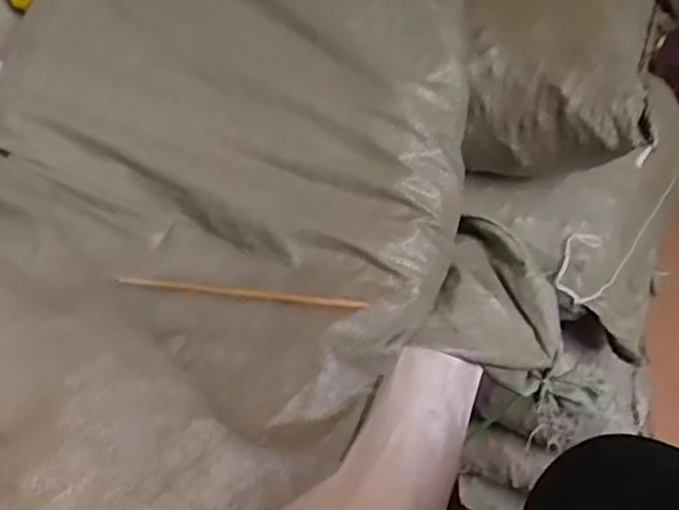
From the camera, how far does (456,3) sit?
634 millimetres

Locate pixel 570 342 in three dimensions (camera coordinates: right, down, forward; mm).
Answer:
(286, 108, 878)

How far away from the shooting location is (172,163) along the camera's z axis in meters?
0.66

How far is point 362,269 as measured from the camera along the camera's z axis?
0.60m

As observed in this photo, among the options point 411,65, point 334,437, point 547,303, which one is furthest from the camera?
point 547,303

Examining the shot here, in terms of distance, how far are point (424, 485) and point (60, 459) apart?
9.97 inches

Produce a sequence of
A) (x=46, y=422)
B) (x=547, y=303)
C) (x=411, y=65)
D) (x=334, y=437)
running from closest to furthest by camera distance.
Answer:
(x=46, y=422), (x=334, y=437), (x=411, y=65), (x=547, y=303)

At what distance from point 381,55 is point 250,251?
206 mm

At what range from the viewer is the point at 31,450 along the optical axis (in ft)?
1.42

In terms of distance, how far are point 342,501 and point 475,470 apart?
0.58m

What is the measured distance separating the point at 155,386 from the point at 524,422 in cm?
58.6

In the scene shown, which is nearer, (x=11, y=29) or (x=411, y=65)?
(x=411, y=65)

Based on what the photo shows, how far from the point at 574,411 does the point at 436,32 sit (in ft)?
1.30

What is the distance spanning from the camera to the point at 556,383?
2.344 ft

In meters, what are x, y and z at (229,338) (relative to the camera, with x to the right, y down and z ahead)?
(-0.086, 0.066, 0.556)

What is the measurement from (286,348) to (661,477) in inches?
10.94

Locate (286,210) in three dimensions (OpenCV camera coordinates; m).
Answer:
(-0.046, -0.039, 0.618)

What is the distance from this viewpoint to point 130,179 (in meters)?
0.67

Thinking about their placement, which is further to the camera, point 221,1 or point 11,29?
point 11,29

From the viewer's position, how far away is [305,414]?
518 millimetres

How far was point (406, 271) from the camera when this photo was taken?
1.967ft

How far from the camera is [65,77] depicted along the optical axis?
2.211ft

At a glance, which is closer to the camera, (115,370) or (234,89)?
(115,370)
